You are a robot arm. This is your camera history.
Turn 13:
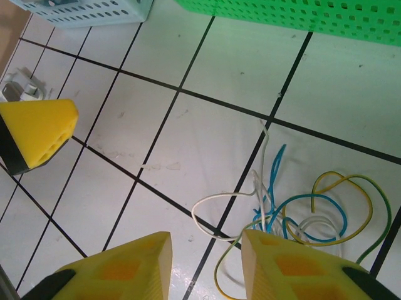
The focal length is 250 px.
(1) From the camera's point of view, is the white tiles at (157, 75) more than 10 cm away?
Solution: Yes
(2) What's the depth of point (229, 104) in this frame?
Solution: Approximately 21.8 cm.
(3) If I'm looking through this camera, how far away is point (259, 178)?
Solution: Roughly 19.2 cm from the viewpoint.
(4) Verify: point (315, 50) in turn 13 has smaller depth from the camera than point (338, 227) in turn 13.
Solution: No
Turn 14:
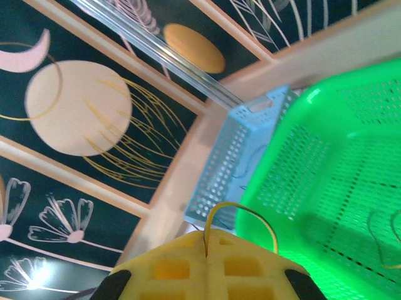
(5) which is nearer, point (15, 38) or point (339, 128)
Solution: Point (339, 128) is nearer.
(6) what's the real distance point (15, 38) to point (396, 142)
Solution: Roughly 78.8 cm in a straight line.
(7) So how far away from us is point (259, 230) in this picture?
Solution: Maybe 34.4 cm.
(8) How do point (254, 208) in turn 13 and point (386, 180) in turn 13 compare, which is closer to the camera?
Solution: Point (386, 180) in turn 13 is in front.
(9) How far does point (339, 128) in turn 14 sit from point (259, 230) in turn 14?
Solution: I get 19.4 cm.
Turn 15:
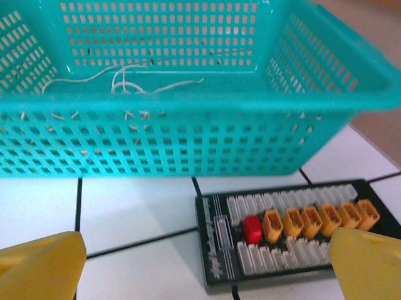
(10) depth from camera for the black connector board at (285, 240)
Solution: Its depth is about 16.4 cm.
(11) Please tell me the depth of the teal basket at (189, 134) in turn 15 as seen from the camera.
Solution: Roughly 16.2 cm.
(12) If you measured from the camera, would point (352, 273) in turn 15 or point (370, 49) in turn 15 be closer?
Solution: Point (352, 273) in turn 15 is closer.
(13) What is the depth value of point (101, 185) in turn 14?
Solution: The camera is 67.5 cm from point (101, 185) in turn 14.
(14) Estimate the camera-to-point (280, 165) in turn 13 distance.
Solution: Its depth is about 18.6 cm.
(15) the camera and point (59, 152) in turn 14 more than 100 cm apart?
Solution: No
